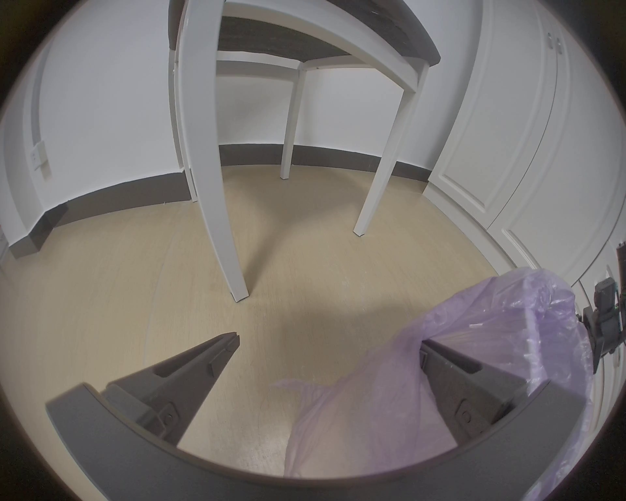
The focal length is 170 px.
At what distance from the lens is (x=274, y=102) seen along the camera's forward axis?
511 mm

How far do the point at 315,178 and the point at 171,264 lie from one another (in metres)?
0.578

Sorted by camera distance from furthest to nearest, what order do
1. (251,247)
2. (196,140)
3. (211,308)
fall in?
1. (251,247)
2. (211,308)
3. (196,140)

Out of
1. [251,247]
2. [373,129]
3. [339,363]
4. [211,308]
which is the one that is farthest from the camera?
[373,129]

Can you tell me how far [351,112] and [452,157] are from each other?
0.509m

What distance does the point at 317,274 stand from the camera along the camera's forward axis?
1.106ft

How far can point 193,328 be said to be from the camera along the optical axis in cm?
22.0

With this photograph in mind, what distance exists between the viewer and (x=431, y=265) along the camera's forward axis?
0.415m

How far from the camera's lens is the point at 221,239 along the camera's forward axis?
6.68 inches

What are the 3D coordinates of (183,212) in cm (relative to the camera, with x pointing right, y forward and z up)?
(-35.8, 39.8, 11.0)

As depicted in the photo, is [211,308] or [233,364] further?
[211,308]

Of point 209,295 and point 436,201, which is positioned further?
point 436,201

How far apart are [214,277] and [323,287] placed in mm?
210

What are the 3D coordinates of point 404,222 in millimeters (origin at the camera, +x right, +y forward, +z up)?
(325, 545, 102)

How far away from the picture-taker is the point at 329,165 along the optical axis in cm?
77.1

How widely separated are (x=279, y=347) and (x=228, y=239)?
0.173 metres

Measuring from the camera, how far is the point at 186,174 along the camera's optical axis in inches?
14.78

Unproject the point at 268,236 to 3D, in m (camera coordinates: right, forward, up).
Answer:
(-0.100, 0.388, 0.036)

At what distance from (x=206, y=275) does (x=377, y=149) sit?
92.8 cm

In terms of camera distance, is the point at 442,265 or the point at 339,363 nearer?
the point at 339,363

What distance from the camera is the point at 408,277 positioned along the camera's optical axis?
371 mm

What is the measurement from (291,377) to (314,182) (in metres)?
0.613

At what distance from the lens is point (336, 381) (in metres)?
0.208
